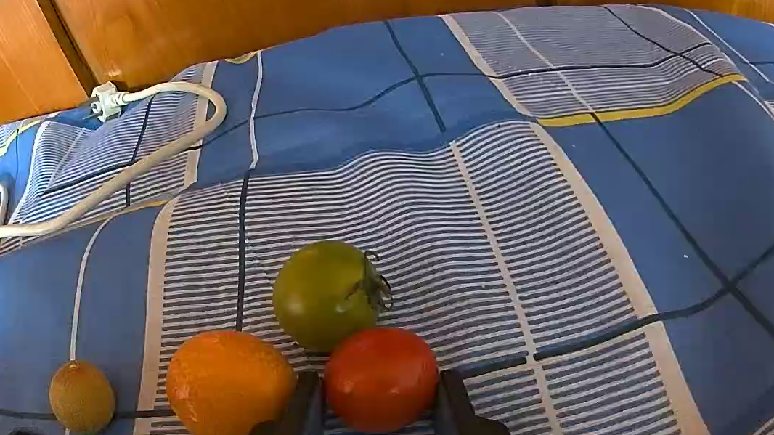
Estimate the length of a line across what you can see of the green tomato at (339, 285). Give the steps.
True span ≈ 3.3 cm
Endpoints: (278, 321), (374, 266)
Apparent span = √((374 - 278)² + (321 - 266)²) = 111 px
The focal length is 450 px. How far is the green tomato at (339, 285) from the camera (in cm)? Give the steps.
Distance from the camera = focal length · true span / apparent span = 450 · 3.3 / 111 = 13.4 cm
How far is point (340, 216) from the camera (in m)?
0.175
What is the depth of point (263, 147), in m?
0.212
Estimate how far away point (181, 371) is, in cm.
11.5
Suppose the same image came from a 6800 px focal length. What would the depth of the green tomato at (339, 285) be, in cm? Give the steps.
Distance from the camera = focal length · true span / apparent span = 6800 · 3.3 / 111 = 202.2 cm
